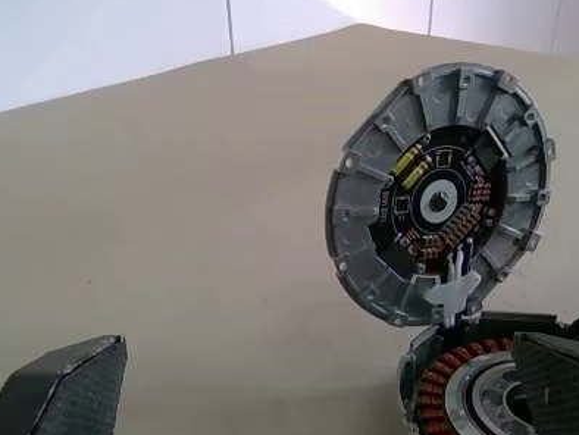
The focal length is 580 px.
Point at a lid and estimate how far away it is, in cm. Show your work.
Position in the image: (440, 181)
Edge pixels: (352, 296), (526, 95)
Apparent size = √((526 - 352)² + (296 - 95)²) = 266 px
True size ≈ 7.7 cm
Distance = focal length · true size / apparent size = 580 · 7.7 / 266 = 16.8 cm
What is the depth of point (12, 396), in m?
0.072
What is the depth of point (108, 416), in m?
0.092
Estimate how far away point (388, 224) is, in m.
0.180
